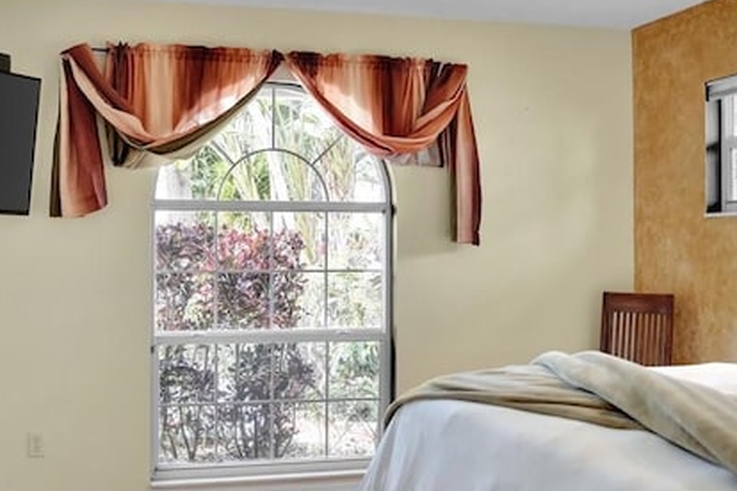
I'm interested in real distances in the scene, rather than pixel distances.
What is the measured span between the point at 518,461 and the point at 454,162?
2.60 m

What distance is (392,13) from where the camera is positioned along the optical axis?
4.50 metres

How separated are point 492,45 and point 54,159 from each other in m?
2.26

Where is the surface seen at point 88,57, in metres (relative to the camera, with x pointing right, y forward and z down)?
(-1.27, 4.00, -0.85)

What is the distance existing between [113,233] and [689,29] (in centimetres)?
293

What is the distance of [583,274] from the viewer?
485 centimetres

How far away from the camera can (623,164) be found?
490 centimetres

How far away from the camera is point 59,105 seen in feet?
13.2

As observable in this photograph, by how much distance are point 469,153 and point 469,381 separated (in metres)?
2.08

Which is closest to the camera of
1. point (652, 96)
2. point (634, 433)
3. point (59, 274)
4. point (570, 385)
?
point (634, 433)

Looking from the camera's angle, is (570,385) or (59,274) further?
(59,274)

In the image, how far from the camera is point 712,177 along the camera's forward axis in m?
4.39

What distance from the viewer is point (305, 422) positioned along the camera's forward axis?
4526mm

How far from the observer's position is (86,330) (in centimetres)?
409

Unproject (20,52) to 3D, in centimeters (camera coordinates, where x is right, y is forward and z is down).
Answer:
(-158, 399, -88)

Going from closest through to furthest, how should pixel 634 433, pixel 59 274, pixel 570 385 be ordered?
pixel 634 433 → pixel 570 385 → pixel 59 274

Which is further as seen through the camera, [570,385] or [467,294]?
[467,294]

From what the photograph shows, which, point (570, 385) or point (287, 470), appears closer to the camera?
point (570, 385)

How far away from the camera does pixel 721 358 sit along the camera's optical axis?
433cm

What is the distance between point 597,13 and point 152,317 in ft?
8.65

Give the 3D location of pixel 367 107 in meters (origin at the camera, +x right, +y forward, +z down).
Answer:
(-0.01, 4.39, -0.67)

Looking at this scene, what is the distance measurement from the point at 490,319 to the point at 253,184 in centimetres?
140

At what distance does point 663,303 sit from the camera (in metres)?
4.57
